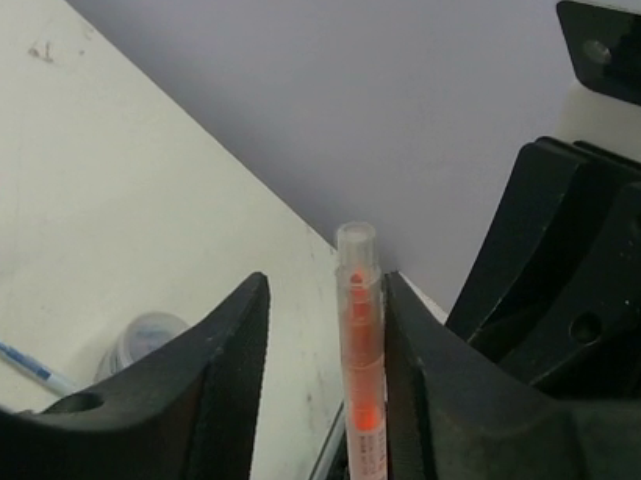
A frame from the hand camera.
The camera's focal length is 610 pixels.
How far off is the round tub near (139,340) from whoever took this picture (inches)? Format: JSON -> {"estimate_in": 17.1}
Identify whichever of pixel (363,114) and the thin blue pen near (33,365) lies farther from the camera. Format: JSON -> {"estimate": "pixel (363,114)"}
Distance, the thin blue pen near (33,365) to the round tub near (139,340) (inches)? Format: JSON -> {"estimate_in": 2.8}
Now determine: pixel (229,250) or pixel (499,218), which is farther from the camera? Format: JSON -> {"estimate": "pixel (229,250)"}
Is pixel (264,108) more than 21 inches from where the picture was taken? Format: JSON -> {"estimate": true}
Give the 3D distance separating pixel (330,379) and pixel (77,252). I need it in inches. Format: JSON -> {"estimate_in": 10.1}
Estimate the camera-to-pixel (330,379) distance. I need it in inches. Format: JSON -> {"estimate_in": 23.4}
